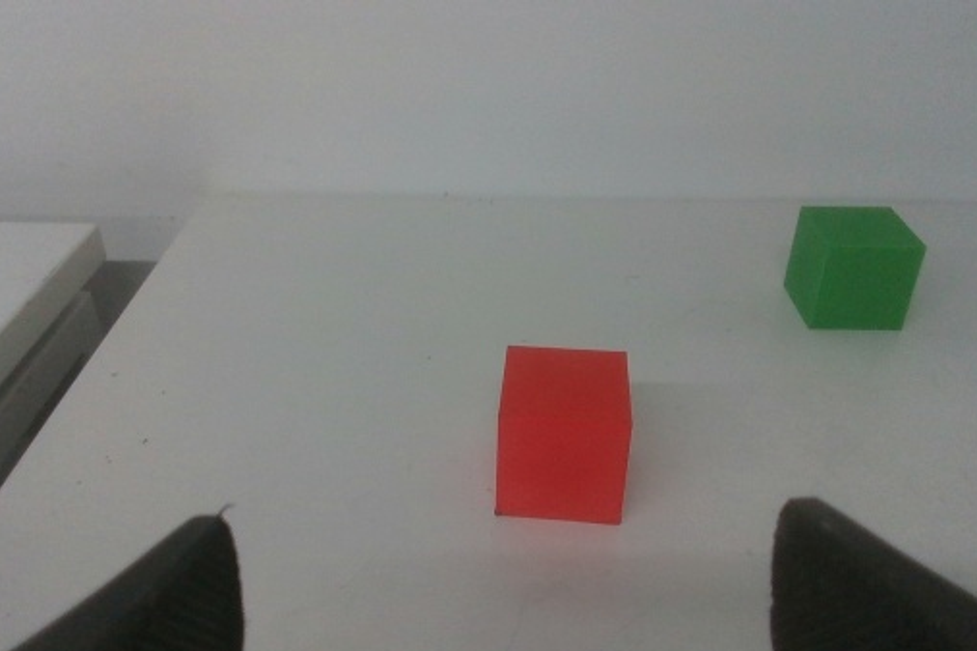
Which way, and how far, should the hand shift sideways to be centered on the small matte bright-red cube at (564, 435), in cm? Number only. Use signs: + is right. +2.9
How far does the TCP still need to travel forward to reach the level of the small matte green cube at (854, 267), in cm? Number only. 34.5
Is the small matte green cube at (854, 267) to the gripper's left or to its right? right
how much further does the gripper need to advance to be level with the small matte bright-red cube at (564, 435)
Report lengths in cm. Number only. 19.5
